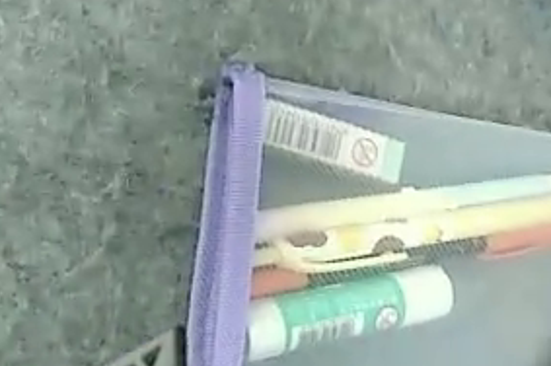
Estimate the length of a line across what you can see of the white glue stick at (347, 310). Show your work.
True size ≈ 1.8 cm
Edge pixels: (341, 285), (353, 336)
Size in pixels = √((353 − 341)² + (336 − 285)²) = 52 px
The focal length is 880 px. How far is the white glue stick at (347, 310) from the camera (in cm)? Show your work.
Depth = focal length × true size ÷ size in pixels = 880 × 1.8 ÷ 52 = 30.5 cm
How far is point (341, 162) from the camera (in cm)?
31.6
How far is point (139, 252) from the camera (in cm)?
29.0
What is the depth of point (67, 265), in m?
0.281
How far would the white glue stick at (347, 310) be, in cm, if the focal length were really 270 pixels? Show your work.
Depth = focal length × true size ÷ size in pixels = 270 × 1.8 ÷ 52 = 9.3 cm
